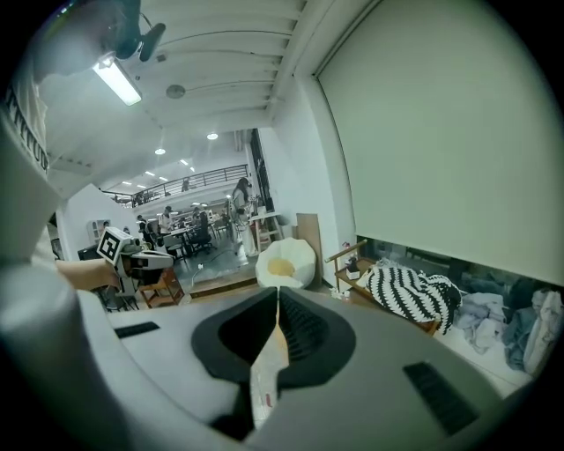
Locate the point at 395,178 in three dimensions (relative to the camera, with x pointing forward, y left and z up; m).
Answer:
(0.746, -0.809, 0.327)

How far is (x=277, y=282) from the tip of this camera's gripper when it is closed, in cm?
162.1

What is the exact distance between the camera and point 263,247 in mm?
2538

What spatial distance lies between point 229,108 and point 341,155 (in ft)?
6.341

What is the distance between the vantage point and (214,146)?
5185mm

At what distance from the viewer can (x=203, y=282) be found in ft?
6.597

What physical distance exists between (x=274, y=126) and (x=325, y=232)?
2.031 m

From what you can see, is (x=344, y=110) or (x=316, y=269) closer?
(x=344, y=110)

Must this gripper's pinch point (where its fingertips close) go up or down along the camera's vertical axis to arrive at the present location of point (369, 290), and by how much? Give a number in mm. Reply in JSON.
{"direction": "down", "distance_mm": 299}

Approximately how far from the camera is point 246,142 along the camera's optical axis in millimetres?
5417

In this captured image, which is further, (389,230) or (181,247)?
(181,247)

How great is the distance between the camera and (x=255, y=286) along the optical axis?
6.236ft

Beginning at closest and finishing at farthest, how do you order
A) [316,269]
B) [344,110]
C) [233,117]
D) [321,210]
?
[344,110] → [321,210] → [316,269] → [233,117]

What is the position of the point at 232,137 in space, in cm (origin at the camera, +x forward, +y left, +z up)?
(529.1, 223.0, 397.9)

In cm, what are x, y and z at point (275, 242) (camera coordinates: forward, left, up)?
(211.8, 8.8, -29.2)

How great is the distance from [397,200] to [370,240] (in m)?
0.719

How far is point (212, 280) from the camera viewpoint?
2.031 metres

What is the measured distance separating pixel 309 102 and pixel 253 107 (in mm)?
1359

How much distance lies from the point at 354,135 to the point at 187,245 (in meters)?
4.401

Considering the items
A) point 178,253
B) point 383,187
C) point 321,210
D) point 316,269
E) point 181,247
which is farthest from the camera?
point 178,253

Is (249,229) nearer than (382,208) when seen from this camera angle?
No

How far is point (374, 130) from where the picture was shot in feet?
2.489

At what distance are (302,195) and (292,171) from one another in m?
0.448

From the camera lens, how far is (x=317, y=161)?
4.128ft

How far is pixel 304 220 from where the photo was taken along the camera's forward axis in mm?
1920

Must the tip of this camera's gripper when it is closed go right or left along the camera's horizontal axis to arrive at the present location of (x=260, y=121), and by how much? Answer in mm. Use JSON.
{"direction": "left", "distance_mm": 354}

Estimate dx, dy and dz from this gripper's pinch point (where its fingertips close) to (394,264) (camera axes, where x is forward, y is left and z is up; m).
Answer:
(0.528, -0.681, -0.186)
